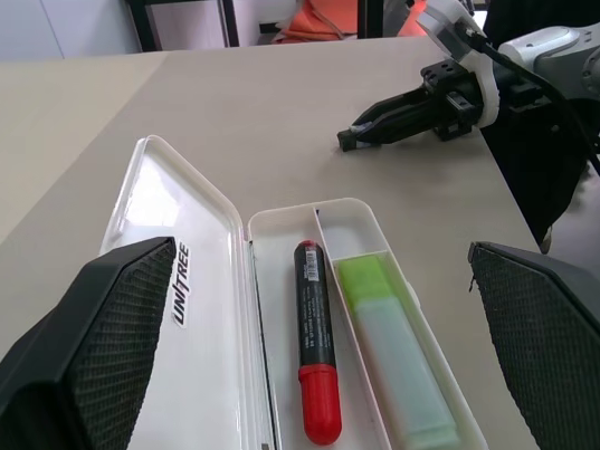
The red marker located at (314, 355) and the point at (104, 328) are fifteen centimetres apart.
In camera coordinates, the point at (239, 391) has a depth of nineteen centimetres.
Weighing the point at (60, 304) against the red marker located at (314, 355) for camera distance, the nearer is the point at (60, 304).
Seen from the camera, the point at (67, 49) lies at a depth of ninety-two centimetres.
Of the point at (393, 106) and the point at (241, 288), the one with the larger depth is the point at (393, 106).
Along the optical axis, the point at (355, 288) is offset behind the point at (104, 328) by seventeen centimetres.
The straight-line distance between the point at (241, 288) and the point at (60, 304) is eighteen centimetres.
